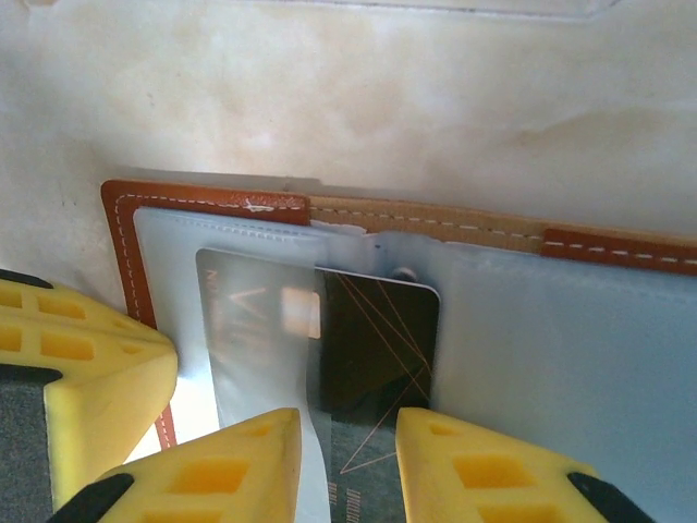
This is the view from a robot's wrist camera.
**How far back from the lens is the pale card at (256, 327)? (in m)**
~0.10 meters

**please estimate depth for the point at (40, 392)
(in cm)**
~7 centimeters

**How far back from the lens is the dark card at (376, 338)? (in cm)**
~9 centimeters

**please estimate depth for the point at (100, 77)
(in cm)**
~10 centimeters

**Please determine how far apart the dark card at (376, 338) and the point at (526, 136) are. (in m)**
~0.05 meters

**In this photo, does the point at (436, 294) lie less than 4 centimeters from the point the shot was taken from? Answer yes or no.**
No

